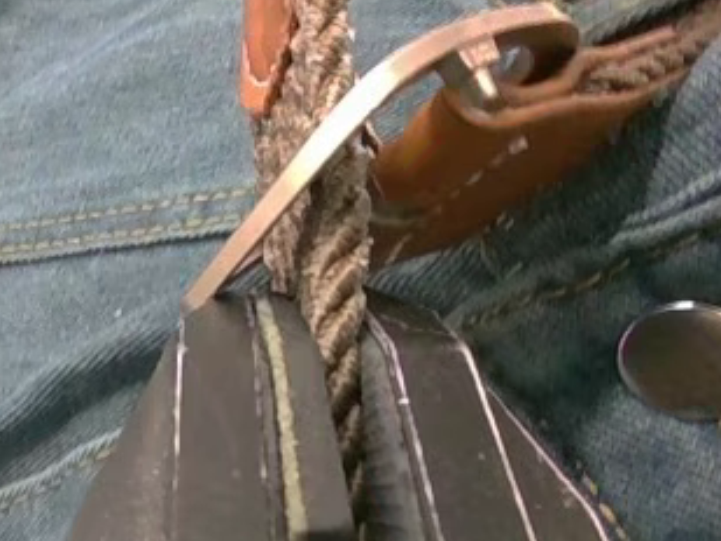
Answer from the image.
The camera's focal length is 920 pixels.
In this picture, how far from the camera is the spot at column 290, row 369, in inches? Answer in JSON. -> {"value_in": 2.8}
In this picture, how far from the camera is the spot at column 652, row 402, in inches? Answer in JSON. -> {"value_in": 4.4}
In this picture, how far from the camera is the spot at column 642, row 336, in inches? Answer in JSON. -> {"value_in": 4.5}
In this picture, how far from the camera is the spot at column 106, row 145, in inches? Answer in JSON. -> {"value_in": 8.2}
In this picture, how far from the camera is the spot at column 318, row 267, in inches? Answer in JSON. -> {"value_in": 3.2}
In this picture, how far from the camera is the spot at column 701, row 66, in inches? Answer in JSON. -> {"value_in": 4.7}
